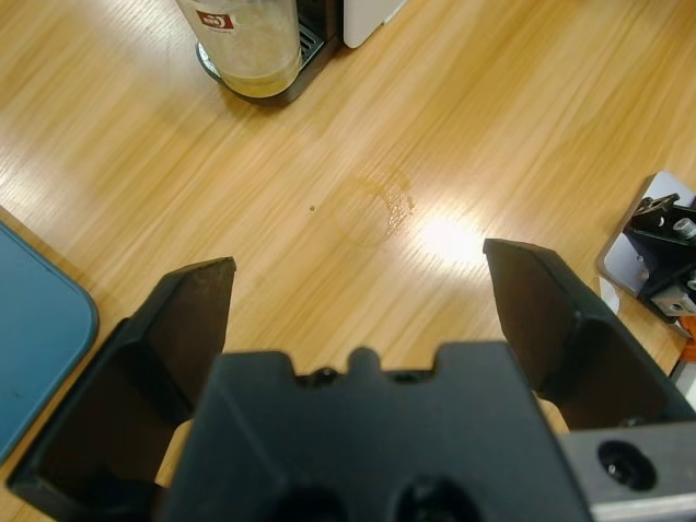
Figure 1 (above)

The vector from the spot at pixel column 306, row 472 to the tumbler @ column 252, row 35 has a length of 229 mm.
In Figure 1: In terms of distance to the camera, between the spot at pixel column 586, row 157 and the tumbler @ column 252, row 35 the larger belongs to the spot at pixel column 586, row 157.
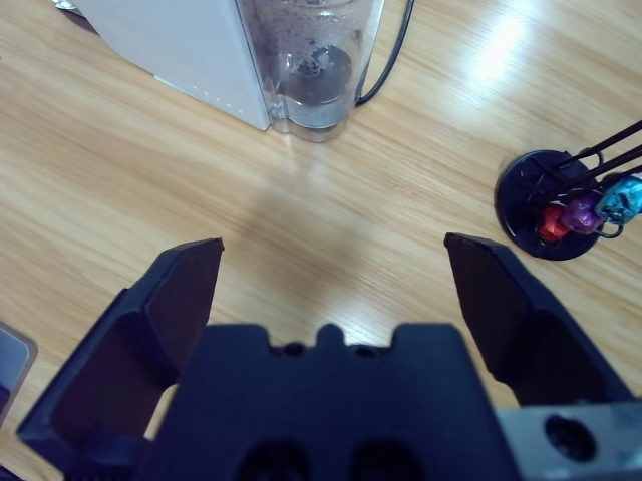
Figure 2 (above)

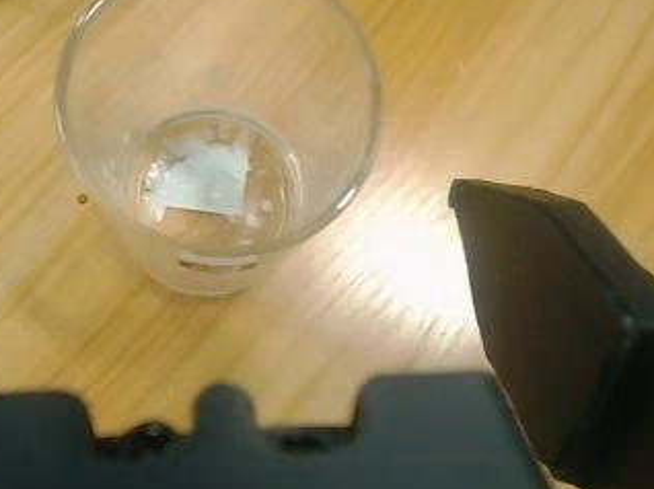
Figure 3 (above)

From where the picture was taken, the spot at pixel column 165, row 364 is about 195 mm away.
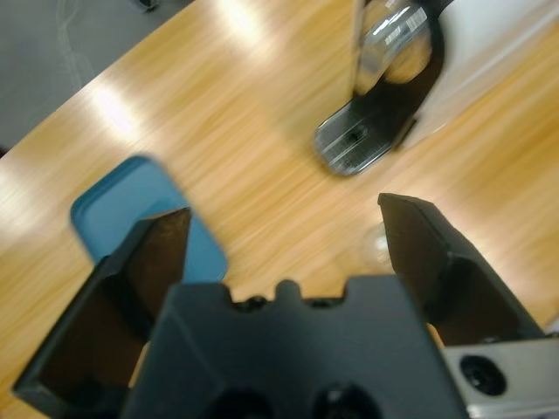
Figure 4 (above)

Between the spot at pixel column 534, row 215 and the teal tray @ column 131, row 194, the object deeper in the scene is the teal tray @ column 131, row 194.
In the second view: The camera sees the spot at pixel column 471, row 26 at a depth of 315 mm.
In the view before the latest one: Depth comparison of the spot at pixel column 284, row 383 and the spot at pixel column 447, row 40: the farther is the spot at pixel column 447, row 40.
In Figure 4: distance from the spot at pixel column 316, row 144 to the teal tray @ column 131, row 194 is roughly 287 mm
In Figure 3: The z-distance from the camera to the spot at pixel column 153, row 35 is 156 mm.
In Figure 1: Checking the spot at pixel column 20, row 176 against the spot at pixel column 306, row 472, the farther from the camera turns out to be the spot at pixel column 20, row 176.
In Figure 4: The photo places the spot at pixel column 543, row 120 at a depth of 336 mm.
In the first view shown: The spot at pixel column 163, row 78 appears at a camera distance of 280 mm.
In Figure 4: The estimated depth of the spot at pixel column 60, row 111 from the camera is 428 mm.
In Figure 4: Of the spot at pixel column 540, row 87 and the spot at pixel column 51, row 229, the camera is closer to the spot at pixel column 540, row 87.
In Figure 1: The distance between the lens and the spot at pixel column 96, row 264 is 256 mm.
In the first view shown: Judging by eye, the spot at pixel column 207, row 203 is 267 mm from the camera.
